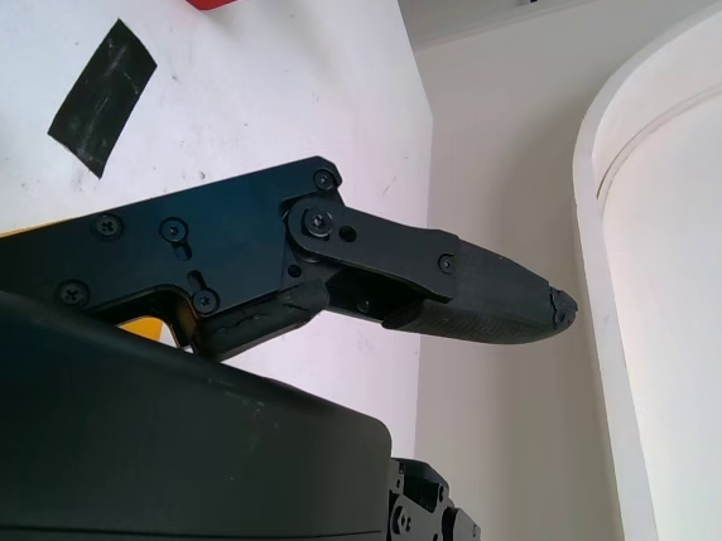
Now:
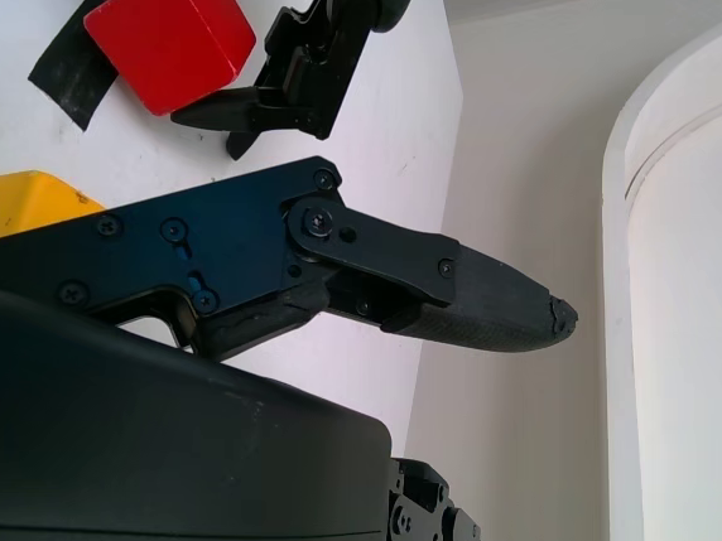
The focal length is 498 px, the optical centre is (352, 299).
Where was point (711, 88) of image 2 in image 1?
[664, 91]
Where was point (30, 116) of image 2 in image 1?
[52, 168]
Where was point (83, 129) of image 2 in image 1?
[99, 176]
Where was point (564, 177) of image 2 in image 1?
[537, 184]
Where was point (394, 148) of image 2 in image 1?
[376, 170]
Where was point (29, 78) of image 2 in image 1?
[49, 133]
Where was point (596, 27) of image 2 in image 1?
[551, 41]
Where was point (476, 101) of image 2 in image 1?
[445, 119]
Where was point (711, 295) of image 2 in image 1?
[688, 285]
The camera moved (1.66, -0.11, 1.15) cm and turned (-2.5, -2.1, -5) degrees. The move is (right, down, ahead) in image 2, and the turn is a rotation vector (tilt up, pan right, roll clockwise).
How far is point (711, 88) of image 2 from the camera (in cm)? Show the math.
Same point in image 1: (664, 91)
Lens distortion: small
Corrected for the turn = (664, 91) rotated by (2.5, 2.1, 5) degrees = (715, 90)
Disparity in x = 715 − 711 = 4 px, too small to triangulate
Depth ≈ 88.0 cm
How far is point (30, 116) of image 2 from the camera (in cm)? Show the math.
Same point in image 1: (52, 168)
Lens distortion: small
Corrected for the turn = (52, 168) rotated by (2.5, 2.1, 5) degrees = (86, 123)
Disparity in x = 86 − 30 = 56 px
Pixels from centre = 86 − 352 = -266 px
Depth = (focal length × move right − pixels from centre × move ahead) ÷ disparity = (498 × 1.66 − (-266) × 1.15) ÷ 56 = (826.68 − (-305.9)) ÷ 56 = 1132.58 ÷ 56 = 20.2 cm
